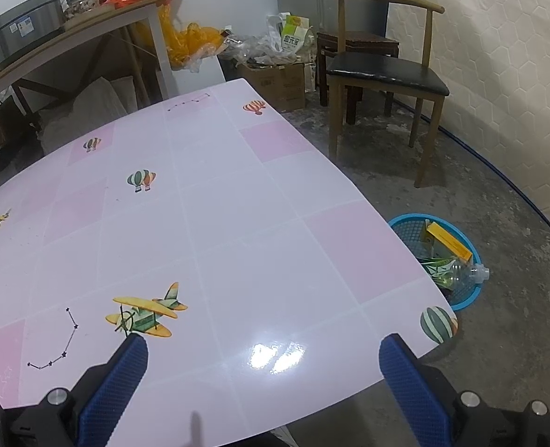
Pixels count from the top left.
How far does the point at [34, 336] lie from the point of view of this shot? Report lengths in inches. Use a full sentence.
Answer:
From where the picture was taken, the point at [34, 336] is about 6.9in away.
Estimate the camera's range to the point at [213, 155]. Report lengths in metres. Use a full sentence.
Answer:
The point at [213, 155] appears at a camera distance of 0.338m.
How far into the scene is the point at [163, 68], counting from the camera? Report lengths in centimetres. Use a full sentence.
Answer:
Along the camera's viewing axis, the point at [163, 68] is 70.9cm out.
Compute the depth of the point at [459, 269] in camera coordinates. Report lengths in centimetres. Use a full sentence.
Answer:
The point at [459, 269] is at a depth of 47.9cm.
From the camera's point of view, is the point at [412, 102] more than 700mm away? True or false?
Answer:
True.
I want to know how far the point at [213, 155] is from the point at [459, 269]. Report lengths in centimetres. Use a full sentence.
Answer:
The distance from the point at [213, 155] to the point at [459, 269] is 48.9cm.
